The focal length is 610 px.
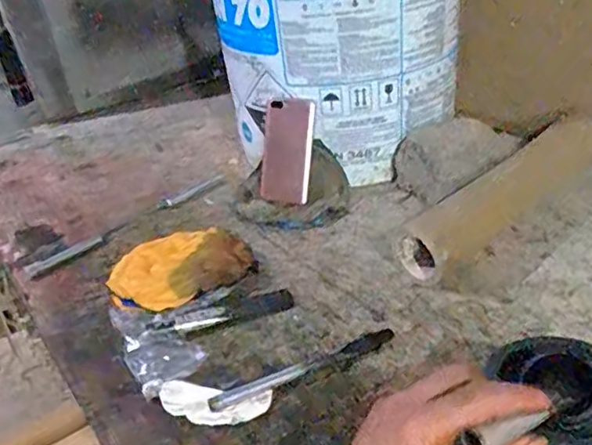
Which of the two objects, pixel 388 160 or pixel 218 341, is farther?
pixel 388 160

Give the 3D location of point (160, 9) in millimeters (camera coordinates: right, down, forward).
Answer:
(-258, -408, 1169)

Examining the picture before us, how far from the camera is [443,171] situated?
2.525 ft

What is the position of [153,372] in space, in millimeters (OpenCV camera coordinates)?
(-134, 142, 578)

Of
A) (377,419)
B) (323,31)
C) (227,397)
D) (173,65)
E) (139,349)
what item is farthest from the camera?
(173,65)

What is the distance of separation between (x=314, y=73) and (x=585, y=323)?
1.432 ft

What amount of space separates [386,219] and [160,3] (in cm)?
65.2

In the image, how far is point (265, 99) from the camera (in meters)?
0.86

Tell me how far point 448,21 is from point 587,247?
1.121 ft

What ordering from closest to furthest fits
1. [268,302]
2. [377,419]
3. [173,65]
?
[377,419] → [268,302] → [173,65]

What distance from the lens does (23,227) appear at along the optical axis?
2.896 feet

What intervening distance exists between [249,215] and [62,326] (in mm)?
276

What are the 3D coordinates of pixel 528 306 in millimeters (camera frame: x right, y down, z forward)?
(239, 86, 626)

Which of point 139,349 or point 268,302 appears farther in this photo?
point 268,302

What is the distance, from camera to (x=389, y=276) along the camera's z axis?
0.69 meters

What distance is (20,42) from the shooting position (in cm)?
117.1

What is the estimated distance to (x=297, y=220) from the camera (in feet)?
2.66

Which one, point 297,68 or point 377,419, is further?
point 297,68

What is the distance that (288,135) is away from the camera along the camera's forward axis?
835 mm

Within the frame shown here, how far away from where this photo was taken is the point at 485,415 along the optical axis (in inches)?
12.97

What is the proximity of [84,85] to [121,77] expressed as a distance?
0.08 meters

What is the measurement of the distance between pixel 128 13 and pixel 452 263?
784mm

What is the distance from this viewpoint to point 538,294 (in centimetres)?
64.0
